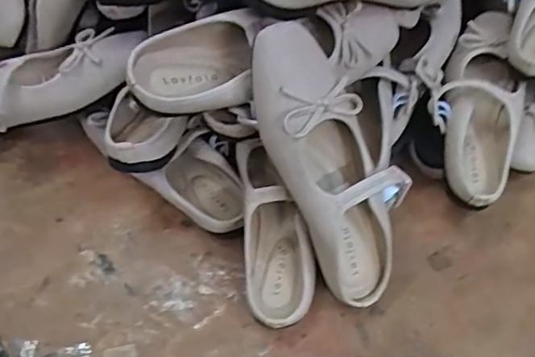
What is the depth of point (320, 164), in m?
0.415
